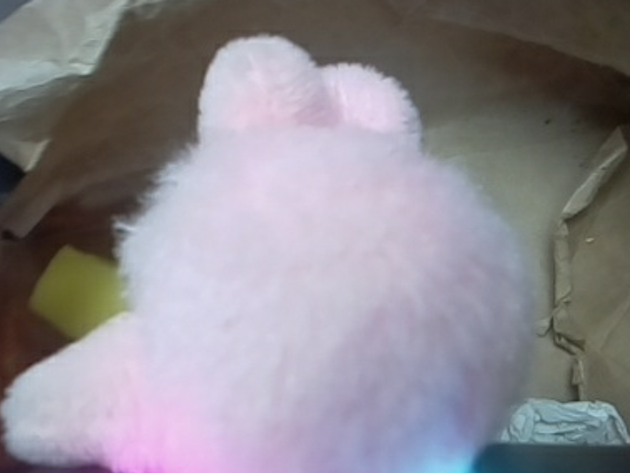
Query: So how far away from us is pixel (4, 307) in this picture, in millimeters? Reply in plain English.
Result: Pixel (4, 307) lies at roughly 201 mm from the camera.
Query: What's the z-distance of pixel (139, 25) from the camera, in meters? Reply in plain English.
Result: Pixel (139, 25) has a depth from the camera of 0.122 m.
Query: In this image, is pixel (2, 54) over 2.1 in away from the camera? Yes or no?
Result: yes
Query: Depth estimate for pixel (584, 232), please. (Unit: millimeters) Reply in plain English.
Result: The camera is separated from pixel (584, 232) by 190 mm.
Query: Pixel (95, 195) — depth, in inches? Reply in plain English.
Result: The camera sees pixel (95, 195) at a depth of 8.3 in.
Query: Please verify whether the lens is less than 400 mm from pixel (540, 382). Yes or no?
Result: yes
